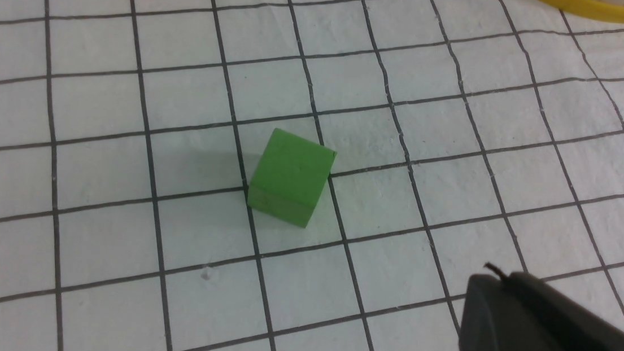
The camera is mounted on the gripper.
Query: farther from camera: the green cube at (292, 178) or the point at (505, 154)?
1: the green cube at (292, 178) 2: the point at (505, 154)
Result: 2
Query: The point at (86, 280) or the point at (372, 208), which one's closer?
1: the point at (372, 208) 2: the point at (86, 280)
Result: 2
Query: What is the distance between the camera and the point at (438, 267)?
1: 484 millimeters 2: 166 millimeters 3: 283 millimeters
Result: 3
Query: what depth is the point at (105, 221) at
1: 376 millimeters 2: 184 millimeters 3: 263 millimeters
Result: 3
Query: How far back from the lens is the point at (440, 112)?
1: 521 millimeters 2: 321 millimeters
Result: 2
